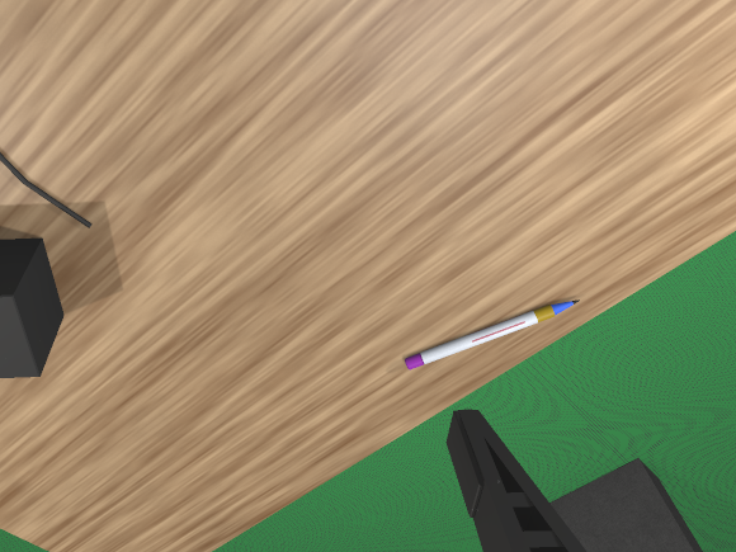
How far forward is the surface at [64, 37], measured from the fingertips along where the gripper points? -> 0.273 meters
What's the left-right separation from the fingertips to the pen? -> right 0.167 meters
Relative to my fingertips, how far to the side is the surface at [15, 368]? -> left 0.136 meters
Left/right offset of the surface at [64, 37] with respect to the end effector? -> left 0.088 meters
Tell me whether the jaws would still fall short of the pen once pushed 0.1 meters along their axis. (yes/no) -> yes
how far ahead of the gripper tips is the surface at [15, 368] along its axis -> 0.214 meters
